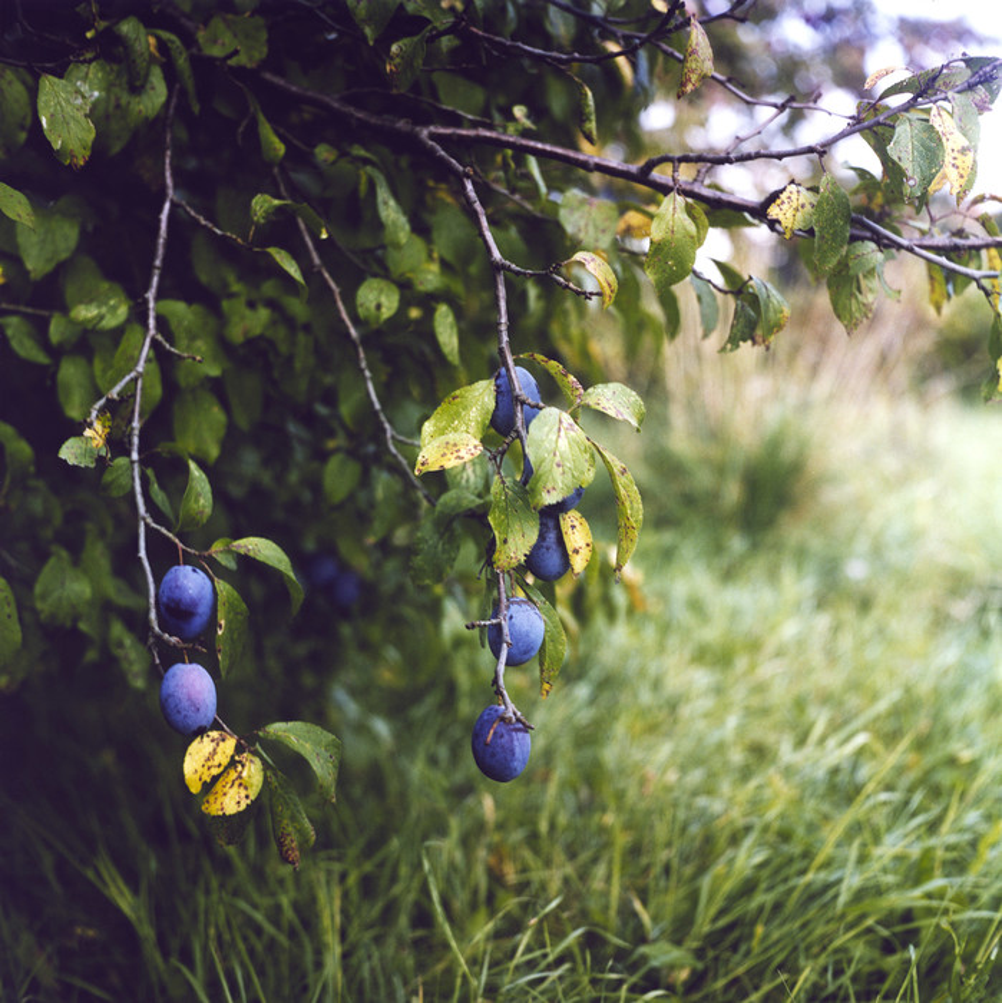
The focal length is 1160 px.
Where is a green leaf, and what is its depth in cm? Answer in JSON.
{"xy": [624, 506], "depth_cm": 52.2}
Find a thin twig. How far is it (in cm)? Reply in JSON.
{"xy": [359, 350], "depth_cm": 66.8}
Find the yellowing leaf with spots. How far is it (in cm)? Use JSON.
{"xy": [953, 152], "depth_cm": 56.2}
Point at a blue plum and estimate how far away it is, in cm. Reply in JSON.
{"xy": [499, 745], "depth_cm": 53.4}
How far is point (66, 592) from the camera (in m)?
0.677
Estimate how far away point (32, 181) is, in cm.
67.6
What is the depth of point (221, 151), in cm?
72.8
